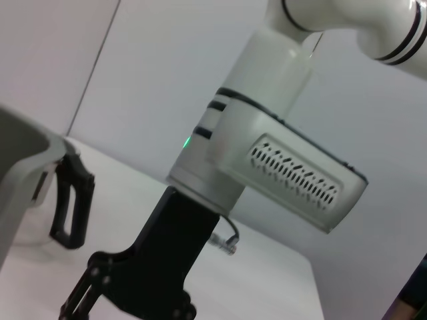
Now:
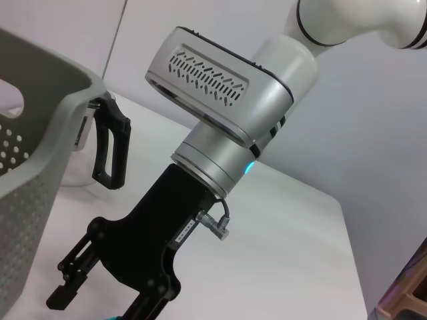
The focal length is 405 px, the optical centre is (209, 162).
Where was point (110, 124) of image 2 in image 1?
[72, 180]
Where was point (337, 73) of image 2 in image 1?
[305, 132]
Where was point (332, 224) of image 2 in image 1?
[302, 285]
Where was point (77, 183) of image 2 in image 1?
[33, 241]
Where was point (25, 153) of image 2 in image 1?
out of view
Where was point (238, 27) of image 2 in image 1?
[210, 84]
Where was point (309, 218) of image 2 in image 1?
[278, 279]
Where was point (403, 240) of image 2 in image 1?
[372, 301]
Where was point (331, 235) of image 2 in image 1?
[301, 298]
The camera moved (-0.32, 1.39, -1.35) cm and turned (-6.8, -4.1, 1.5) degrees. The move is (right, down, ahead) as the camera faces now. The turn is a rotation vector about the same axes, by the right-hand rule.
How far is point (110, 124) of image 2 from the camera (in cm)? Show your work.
In image 1: (72, 180)
Lens distortion: small
Corrected for the turn = (72, 180) rotated by (6.8, 4.1, -1.5) degrees = (103, 135)
Disparity in y = 135 - 124 = 11 px
Pixels from centre = 135 - 162 = -27 px
Depth = (focal length * move down - pixels from centre * move ahead) / disparity = (405 * 1.39 - (-27) * (-1.35)) / 11 = (562.95 - 36.45) / 11 = 526.5 / 11 = 47.9 cm
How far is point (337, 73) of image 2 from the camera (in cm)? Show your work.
In image 1: (305, 132)
Lens distortion: small
Corrected for the turn = (305, 132) rotated by (6.8, 4.1, -1.5) degrees = (337, 79)
Disparity in y = 79 - 73 = 6 px, too small to triangulate
Estimated depth ≈ 83.8 cm
